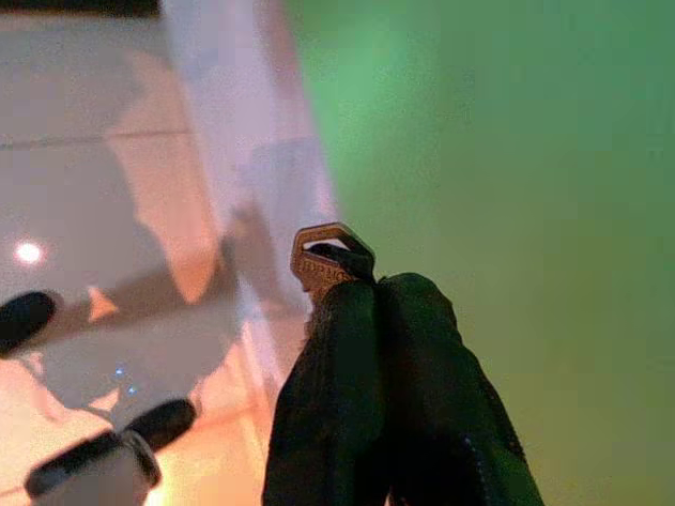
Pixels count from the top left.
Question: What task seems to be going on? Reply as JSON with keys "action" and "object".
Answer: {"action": "holding", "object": "key"}

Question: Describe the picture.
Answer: Two dark gripper fingers hold a brass-coloured key over a green surface with a pale edge, with a light, shiny tiled floor and some dark rounded objects to the left.

Question: I want the one farther from the camera, the surface at (192, 172) or the surface at (89, 400).
Answer: the surface at (192, 172)

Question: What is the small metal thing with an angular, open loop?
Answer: a key

Question: Which has the larger distance to the camera, the surface at (97, 303) or the brass key at (326, 259)?
Answer: the surface at (97, 303)

